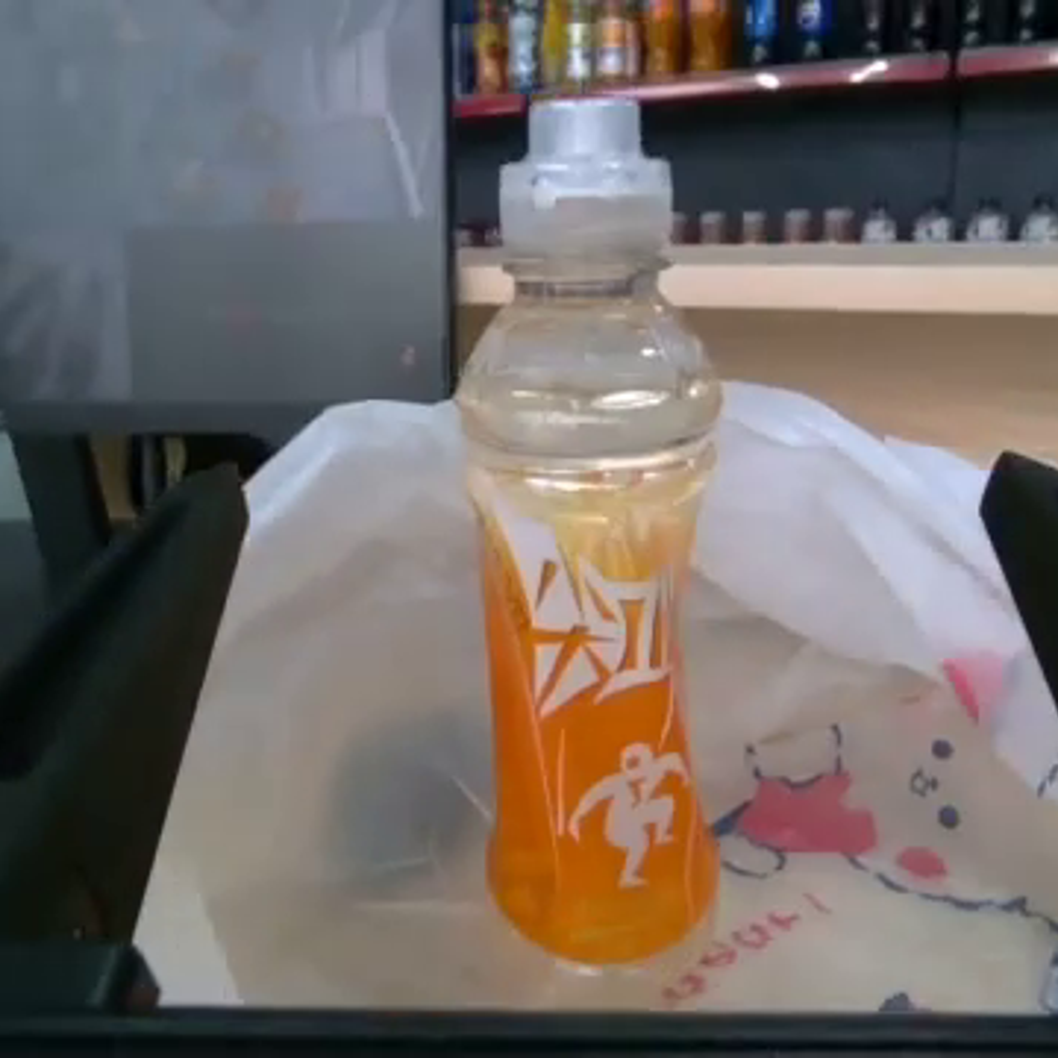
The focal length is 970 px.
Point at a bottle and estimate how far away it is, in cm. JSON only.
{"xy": [592, 386], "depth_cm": 21.5}
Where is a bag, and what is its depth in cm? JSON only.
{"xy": [918, 886], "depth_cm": 30.7}
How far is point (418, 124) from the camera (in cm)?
44.8
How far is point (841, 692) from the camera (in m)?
0.35
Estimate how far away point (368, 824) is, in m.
0.31
